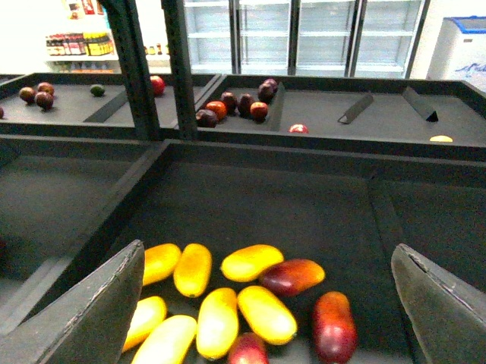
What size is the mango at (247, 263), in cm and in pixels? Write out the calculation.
True size ≈ 11.4 cm
Edges: (224, 275), (277, 249)
Size in the image = √((277 − 224)² + (275 − 249)²) = 59 px
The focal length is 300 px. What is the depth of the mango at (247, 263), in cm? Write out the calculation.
Depth = focal length × true size / size in the image = 300 × 11.4 / 59 = 58.0 cm
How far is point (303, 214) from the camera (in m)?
0.734
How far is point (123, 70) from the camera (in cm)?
82.2
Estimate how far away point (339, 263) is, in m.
0.598
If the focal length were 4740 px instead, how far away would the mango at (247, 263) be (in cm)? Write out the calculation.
Depth = focal length × true size / size in the image = 4740 × 11.4 / 59 = 915.9 cm
